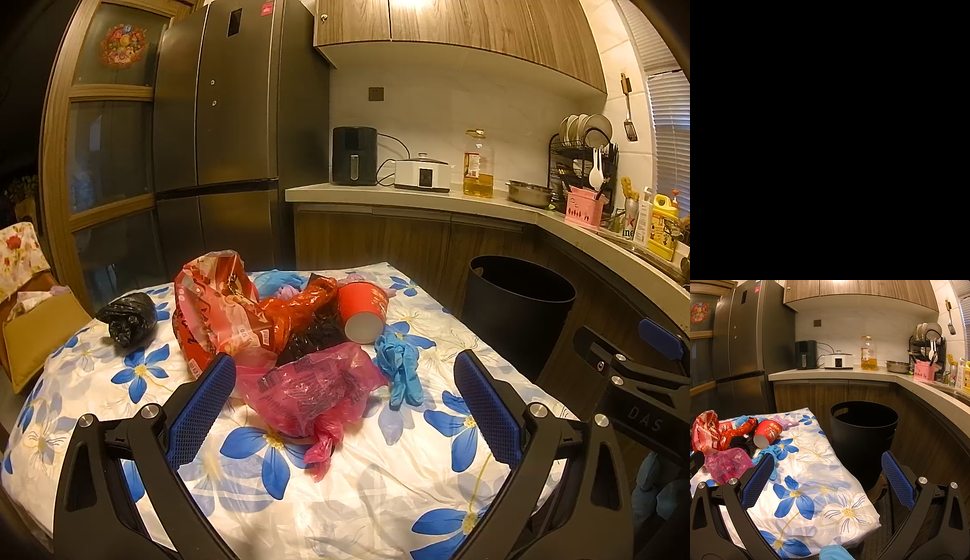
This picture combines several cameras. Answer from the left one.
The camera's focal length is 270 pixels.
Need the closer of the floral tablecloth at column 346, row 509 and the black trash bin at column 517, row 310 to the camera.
The floral tablecloth.
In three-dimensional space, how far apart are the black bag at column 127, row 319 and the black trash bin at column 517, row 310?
57.4 centimetres.
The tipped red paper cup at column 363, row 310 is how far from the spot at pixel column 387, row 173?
119.3 centimetres.
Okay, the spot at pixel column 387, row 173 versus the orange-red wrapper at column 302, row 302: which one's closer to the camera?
The orange-red wrapper at column 302, row 302.
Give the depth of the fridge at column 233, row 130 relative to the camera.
82.5 centimetres.
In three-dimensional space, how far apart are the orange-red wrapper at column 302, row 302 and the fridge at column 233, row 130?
84.9 centimetres.
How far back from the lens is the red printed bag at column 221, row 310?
24.8 centimetres.
